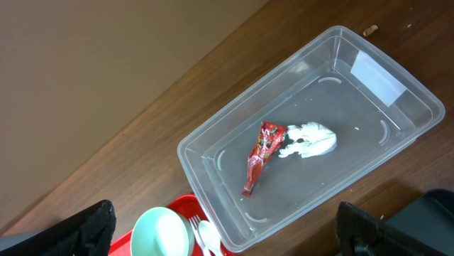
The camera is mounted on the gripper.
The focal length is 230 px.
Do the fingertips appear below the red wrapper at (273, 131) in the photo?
yes
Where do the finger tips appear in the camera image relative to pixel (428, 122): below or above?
below
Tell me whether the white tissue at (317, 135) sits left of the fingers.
no
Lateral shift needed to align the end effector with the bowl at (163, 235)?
left 115 millimeters
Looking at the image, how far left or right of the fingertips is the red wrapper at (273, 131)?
right 82 millimeters
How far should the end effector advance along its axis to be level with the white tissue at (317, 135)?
approximately 257 millimeters
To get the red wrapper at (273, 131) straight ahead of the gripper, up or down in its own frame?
down
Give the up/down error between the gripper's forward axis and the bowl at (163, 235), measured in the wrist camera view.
down 286 millimeters
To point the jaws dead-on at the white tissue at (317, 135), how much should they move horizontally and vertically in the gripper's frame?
right 146 millimeters, down 93 millimeters
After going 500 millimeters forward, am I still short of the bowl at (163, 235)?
no
